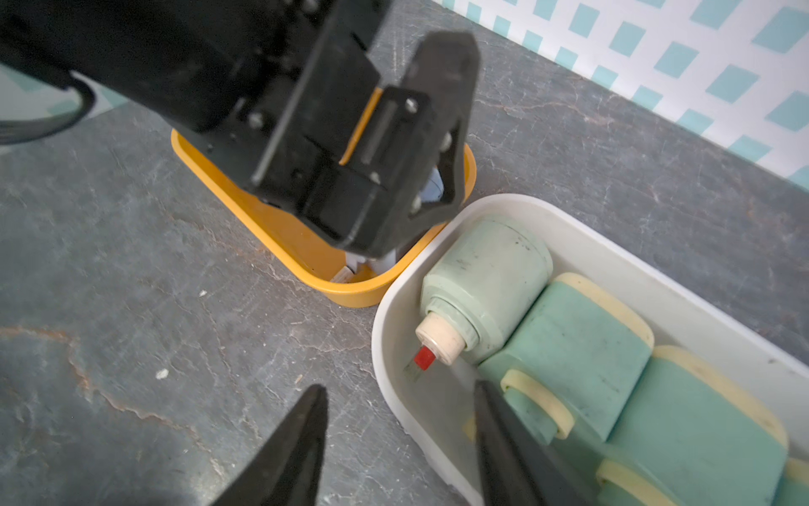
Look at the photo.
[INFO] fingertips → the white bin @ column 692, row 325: 19.5 centimeters.
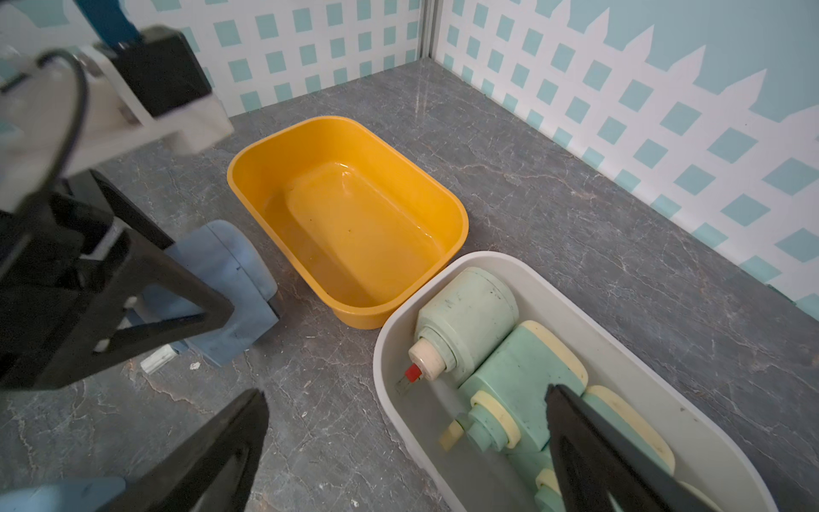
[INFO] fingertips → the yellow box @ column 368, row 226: 26.4 centimeters.
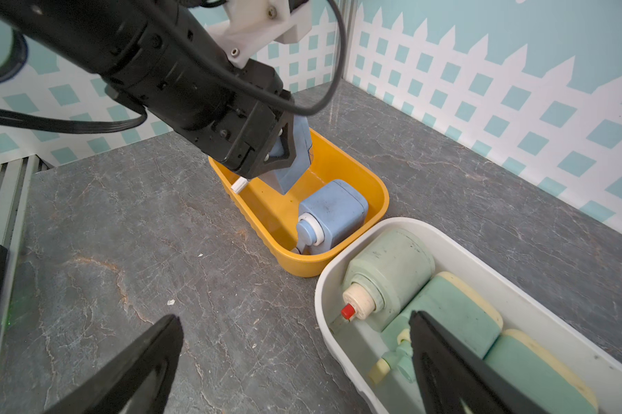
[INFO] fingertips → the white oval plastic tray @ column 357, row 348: 17.5 centimeters.
